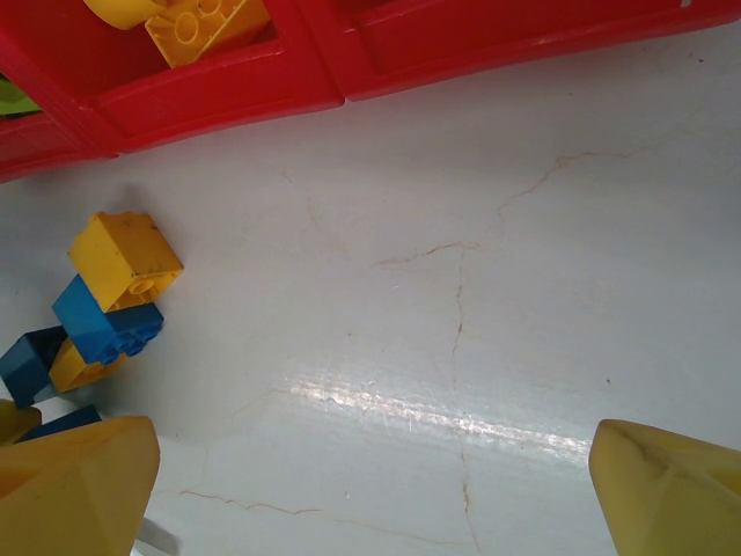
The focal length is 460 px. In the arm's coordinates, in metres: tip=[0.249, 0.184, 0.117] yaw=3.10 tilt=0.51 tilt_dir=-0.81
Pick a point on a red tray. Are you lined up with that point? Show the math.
Red tray: at (382, 46)
Spot straight below the gripper: (466, 330)
Error right in the image ≈ -0.022 m
Error up in the image ≈ 0.101 m
Image right, in the arm's axes = (cos(yaw), sin(yaw)) = (cos(3.10), sin(3.10)) = (-0.999, 0.042)
Image up, in the arm's axes = (-sin(yaw), cos(yaw)) = (-0.042, -0.999)
Move = error right × image right + error up × image up = -0.022 × (-0.999, 0.042) + 0.101 × (-0.042, -0.999) = (0.018, -0.102) m
New position = tip + move = (0.249, 0.184) + (0.018, -0.102) = (0.267, 0.082) m
Length of the move = √(0.018² + (-0.102)²) = 0.104 m
Lined up (within 0.02 m)? 0.104 ≥ 0.02, so no
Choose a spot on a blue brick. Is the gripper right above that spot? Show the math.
Blue brick: at (101, 336)
Spot straight below the gripper: (466, 330)
Error right in the image ≈ -0.179 m
Error up in the image ≈ -0.013 m
Image right, in the arm's axes = (cos(yaw), sin(yaw)) = (cos(3.10), sin(3.10)) = (-0.999, 0.042)
Image up, in the arm's axes = (-sin(yaw), cos(yaw)) = (-0.042, -0.999)
Move = error right × image right + error up × image up = -0.179 × (-0.999, 0.042) + (-0.013) × (-0.042, -0.999) = (0.179, 0.005) m
New position = tip + move = (0.249, 0.184) + (0.179, 0.005) = (0.428, 0.189) m
Length of the move = √(0.179² + 0.005²) = 0.179 m
Lined up (within 0.02 m)? 0.179 ≥ 0.02, so no
